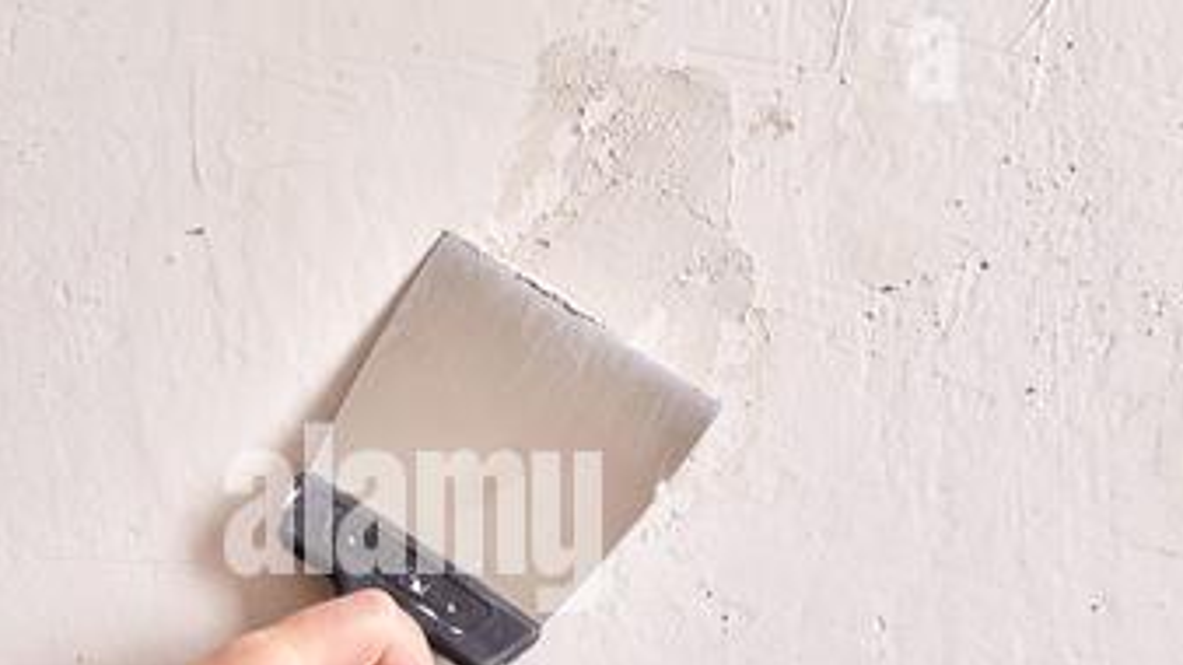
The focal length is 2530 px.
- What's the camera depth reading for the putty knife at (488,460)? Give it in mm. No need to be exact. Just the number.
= 675
